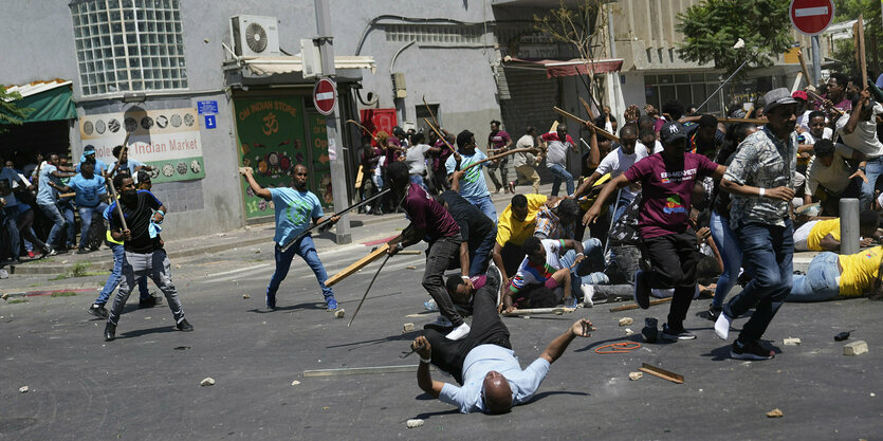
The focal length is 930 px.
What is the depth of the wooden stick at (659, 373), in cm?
640.4
